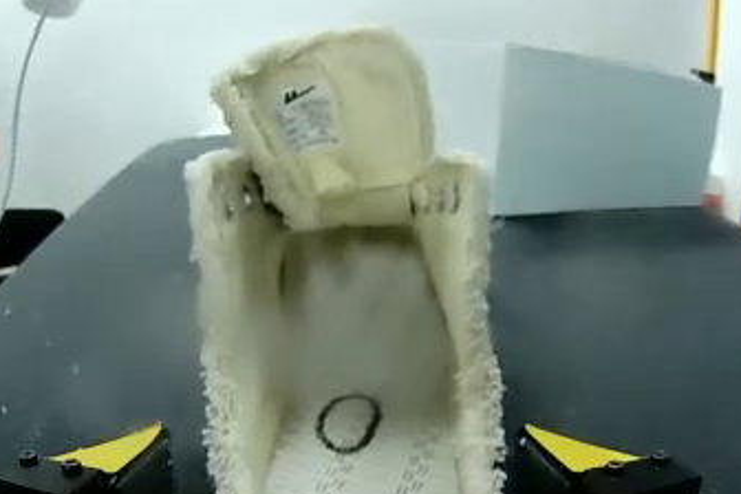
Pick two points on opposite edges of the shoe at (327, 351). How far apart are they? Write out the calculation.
True size ≈ 7.4 cm
Endpoints: (202, 361), (490, 340)
Size in pixels = √((490 − 202)² + (361 − 340)²) = 289 px
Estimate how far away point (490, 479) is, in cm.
9.4
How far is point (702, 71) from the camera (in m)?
1.00
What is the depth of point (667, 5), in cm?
102.1
